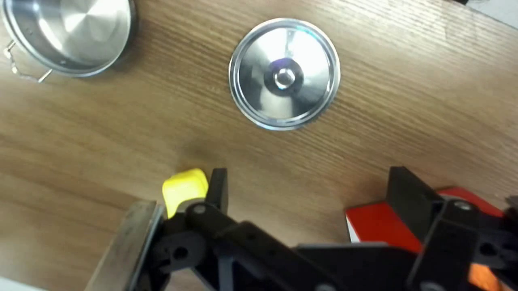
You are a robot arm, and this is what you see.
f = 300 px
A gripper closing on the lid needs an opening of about 9.8 cm.
